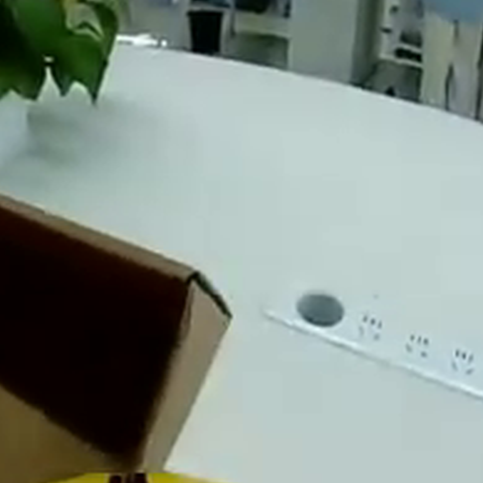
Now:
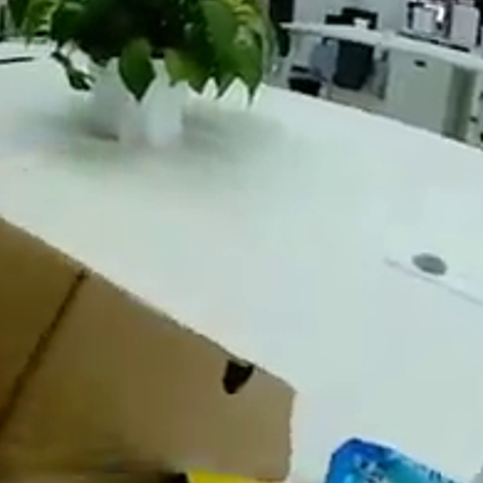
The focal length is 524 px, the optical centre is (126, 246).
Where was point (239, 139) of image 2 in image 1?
[95, 139]
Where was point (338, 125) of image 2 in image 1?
[219, 91]
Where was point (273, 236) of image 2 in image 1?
hidden
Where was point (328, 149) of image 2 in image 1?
[203, 134]
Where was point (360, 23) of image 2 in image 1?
out of view
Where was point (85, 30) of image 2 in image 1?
out of view
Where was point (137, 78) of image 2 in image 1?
out of view
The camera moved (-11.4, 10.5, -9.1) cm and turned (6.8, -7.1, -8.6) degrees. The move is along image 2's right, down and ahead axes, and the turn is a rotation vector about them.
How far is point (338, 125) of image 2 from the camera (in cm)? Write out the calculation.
Same point in image 1: (219, 91)
Lens distortion: too large to triangulate
Depth ≈ 90.2 cm
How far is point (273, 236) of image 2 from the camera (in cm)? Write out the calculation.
Same point in image 1: hidden, so can't triangulate
Depth ≈ 51.2 cm
